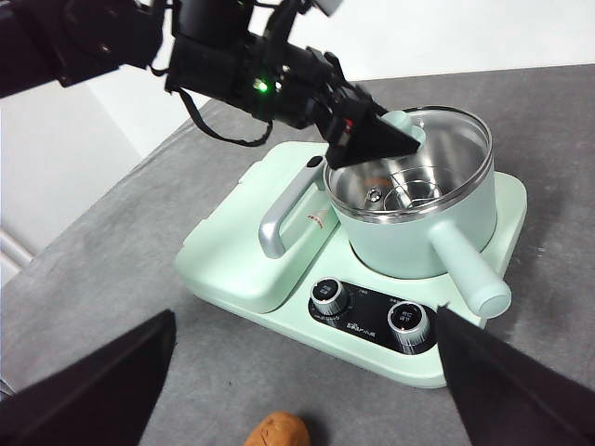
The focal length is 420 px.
Input: If we keep only the pixel columns to the right of the curved chrome handle at pixel (270, 237)'s center, is the lid at pixel (381, 192)'s center kept?
A: no
B: yes
Output: B: yes
Input: Does `assert z(the curved chrome handle at pixel (270, 237)) >= z(the stubby rounded side handle at pixel (486, 295))` pass, with z the distance along the camera's optical axis?
A: no
B: yes
Output: B: yes
Input: If a bug swapped left and right in a detector, which object would it wrongly call the right one, the curved chrome handle at pixel (270, 237) or the lid at pixel (381, 192)?
A: the lid
B: the curved chrome handle
Output: B: the curved chrome handle
Input: Which way should the stubby rounded side handle at pixel (486, 295) slide to get farther from the centre of the photo, right or left?
A: right
B: left
Output: A: right
Input: With only the camera's flash lighting them and equally reflective surfaces, which should I tell someone will look brighter, the curved chrome handle at pixel (270, 237) or the stubby rounded side handle at pixel (486, 295)?
A: the curved chrome handle
B: the stubby rounded side handle
Output: B: the stubby rounded side handle
